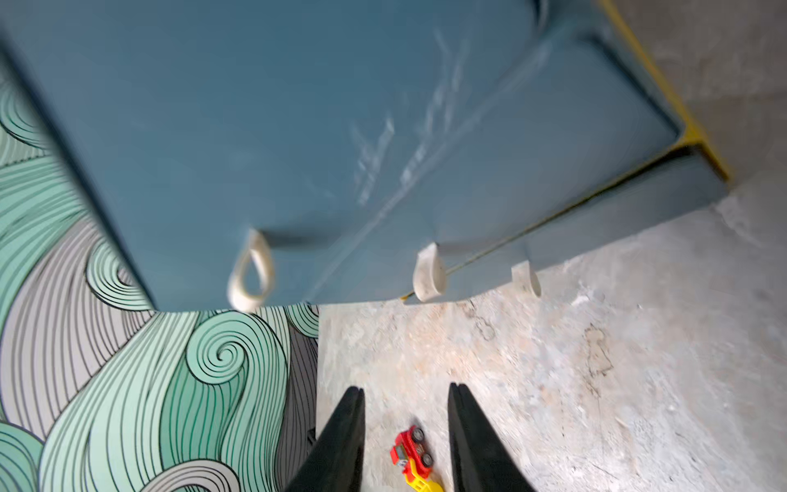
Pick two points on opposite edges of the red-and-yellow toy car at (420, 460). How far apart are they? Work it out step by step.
True size: about 3.2 cm
Edges: (401, 468), (431, 457)
Apparent size = sqrt((431 - 401)^2 + (468 - 457)^2) = 32 px
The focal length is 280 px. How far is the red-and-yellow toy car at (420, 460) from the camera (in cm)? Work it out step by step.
Depth = focal length * true size / apparent size = 280 * 3.2 / 32 = 28.0 cm
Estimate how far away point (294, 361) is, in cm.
67.9
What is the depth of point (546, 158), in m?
0.069
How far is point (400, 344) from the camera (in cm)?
34.0
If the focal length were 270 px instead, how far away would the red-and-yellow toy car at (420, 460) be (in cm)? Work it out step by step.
Depth = focal length * true size / apparent size = 270 * 3.2 / 32 = 27.0 cm
